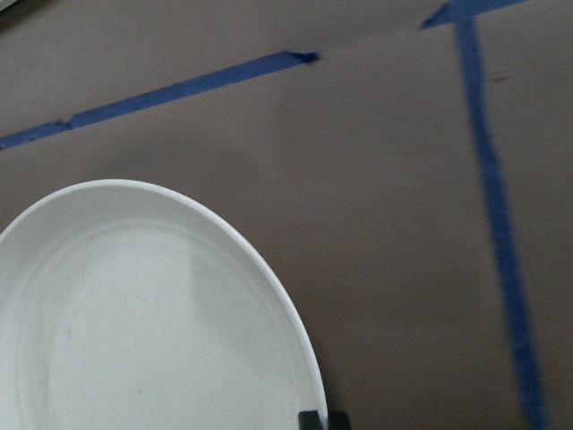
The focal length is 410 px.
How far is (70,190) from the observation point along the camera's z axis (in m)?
0.20

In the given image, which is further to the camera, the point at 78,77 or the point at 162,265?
the point at 78,77

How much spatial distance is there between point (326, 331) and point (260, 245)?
60 millimetres

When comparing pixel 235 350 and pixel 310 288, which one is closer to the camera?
pixel 235 350

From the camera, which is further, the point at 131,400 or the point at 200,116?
the point at 200,116

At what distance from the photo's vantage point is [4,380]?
0.769ft

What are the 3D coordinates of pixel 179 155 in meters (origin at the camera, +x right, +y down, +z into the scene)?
(-0.067, -0.036, 0.256)

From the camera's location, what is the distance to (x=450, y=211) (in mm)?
202

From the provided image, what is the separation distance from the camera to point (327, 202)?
0.22m

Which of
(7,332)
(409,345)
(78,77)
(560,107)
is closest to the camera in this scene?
(560,107)

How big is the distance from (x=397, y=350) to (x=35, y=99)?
11.67 inches

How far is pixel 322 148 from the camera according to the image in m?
0.22

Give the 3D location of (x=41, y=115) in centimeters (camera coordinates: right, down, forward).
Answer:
(-17.7, -7.1, 29.7)

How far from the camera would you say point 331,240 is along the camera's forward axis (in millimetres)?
224

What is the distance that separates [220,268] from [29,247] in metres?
0.11

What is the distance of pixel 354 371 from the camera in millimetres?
222

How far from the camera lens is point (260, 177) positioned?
0.24 metres

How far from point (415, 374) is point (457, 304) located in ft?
0.14

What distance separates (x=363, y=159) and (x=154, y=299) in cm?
13.1

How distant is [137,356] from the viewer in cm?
22.0

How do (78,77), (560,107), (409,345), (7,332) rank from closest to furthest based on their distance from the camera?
1. (560,107)
2. (409,345)
3. (7,332)
4. (78,77)

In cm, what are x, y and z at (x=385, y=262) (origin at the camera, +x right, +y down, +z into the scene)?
(5.0, 2.5, 21.4)

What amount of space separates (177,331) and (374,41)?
179mm
